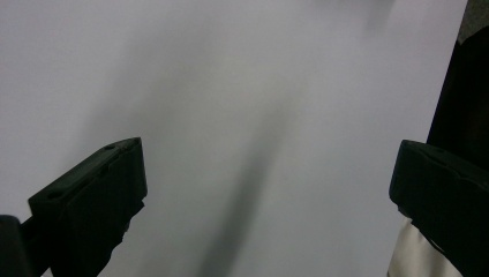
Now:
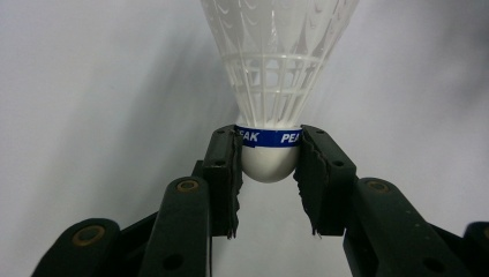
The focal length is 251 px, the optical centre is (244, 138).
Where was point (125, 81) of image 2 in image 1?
out of view
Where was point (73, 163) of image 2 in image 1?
[15, 26]
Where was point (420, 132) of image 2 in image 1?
[311, 12]
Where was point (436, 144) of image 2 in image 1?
[325, 22]
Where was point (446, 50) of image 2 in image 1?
out of view
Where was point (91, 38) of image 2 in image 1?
out of view
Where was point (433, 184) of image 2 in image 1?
[323, 52]
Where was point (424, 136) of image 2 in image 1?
[315, 16]
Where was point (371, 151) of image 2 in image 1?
[271, 25]
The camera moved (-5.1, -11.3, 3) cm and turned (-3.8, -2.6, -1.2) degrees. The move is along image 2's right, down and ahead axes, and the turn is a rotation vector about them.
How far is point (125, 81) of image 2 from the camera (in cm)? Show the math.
Match in image 1: out of view, so can't triangulate
Depth by eye ≈ 15.9 cm
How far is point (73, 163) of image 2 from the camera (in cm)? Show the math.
Match in image 1: (15, 26)
Lens distortion: small
Corrected for the turn = (15, 26) rotated by (3.8, 2.6, 1.2) degrees = (31, 6)
Disparity in y = 6 - 163 = -157 px
Pixels from centre = 6 - 138 = -132 px
Depth = (focal length × move down - pixels from centre × move ahead) / disparity = (251 × (-11.3) - (-132) × 3) / (-157) = (-2836.3 - (-396)) / (-157) = -2440.3 / (-157) = 15.5 cm
